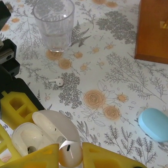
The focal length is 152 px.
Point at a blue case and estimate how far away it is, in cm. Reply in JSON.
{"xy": [157, 124], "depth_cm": 24.1}
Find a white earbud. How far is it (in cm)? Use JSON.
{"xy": [70, 153], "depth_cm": 8.8}
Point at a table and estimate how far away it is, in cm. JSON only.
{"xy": [118, 70], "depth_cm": 32.7}
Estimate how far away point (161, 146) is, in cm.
25.0
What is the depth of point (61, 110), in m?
0.29
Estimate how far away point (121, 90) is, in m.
0.30
